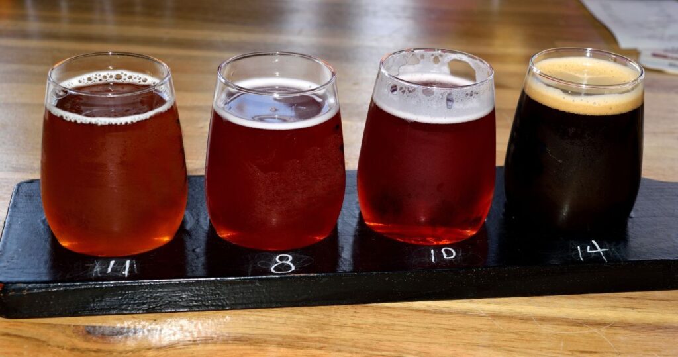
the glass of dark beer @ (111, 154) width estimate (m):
0.065
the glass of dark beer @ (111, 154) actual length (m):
0.093
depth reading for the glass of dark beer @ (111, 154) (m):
0.534
